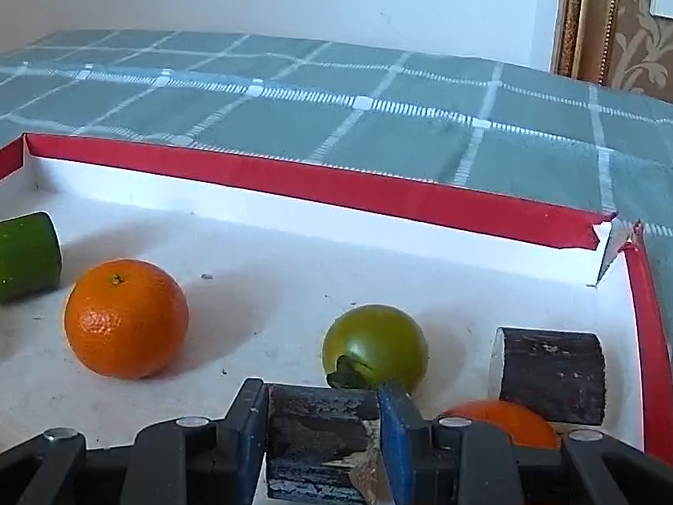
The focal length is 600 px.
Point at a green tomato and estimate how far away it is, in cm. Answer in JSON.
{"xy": [374, 345], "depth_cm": 18.2}
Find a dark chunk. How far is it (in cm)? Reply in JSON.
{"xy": [325, 435], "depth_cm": 12.4}
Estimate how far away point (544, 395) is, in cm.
16.1
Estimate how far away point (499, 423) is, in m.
0.148
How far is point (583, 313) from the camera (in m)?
0.232
